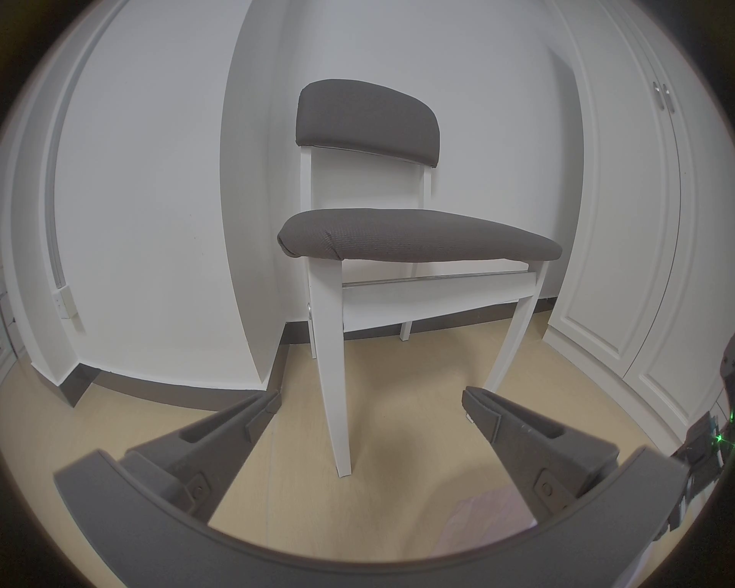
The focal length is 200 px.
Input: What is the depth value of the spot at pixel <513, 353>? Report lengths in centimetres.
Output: about 32.2 centimetres
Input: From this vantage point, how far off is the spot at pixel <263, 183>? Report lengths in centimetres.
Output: about 41.8 centimetres
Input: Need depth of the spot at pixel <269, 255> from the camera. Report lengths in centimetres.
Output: about 50.6 centimetres
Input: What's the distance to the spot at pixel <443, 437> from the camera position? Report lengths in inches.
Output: about 15.0 inches
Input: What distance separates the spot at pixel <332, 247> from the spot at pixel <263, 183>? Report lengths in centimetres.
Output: about 46.2 centimetres
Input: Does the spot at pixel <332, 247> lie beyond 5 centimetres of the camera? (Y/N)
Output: Y
